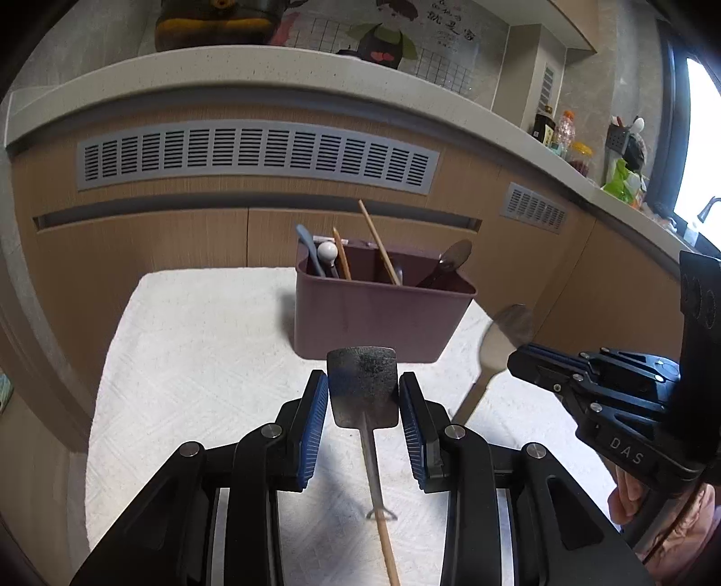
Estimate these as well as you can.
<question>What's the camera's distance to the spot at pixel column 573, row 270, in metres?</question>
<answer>0.653m.</answer>
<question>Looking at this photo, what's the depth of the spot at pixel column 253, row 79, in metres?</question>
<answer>0.235m.</answer>
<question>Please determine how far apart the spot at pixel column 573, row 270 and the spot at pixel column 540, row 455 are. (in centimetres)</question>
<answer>84.6cm.</answer>
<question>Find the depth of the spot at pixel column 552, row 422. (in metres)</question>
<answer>0.273m.</answer>
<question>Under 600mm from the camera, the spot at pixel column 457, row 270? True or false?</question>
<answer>True.</answer>
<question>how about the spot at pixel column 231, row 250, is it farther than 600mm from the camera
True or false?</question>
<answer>False.</answer>
